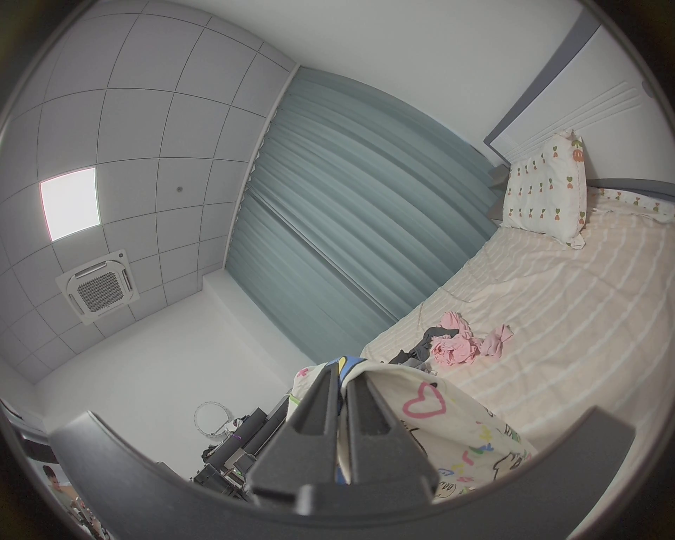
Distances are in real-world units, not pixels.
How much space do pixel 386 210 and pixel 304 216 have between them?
2.961 ft

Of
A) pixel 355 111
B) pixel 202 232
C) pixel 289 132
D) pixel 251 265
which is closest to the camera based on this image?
pixel 355 111

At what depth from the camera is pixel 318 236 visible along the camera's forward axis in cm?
197.2

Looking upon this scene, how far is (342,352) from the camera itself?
238.2 centimetres

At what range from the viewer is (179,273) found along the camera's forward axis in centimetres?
222.5

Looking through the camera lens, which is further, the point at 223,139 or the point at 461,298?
the point at 223,139

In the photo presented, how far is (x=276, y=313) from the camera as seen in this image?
276.8 centimetres

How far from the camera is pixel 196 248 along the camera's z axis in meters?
2.247

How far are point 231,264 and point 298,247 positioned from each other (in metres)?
1.624

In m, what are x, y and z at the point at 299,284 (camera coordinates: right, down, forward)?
(-0.493, 0.178, 2.333)

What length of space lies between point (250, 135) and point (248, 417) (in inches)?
136.47

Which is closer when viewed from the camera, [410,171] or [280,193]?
[410,171]

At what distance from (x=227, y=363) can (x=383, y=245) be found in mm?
2783

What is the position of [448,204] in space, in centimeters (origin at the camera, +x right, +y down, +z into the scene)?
(93.5, -54.9, 132.7)

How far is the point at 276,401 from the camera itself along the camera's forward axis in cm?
232.9

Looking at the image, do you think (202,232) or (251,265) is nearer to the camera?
(202,232)

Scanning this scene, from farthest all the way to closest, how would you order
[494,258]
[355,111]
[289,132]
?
[289,132] → [355,111] → [494,258]

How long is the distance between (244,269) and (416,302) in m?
2.567

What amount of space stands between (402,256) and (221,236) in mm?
2630

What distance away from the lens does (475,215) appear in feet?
4.116

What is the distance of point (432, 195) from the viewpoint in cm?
135.9

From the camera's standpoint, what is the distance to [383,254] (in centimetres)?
172.6

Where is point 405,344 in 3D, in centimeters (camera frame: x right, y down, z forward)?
(43.7, 47.1, 106.7)
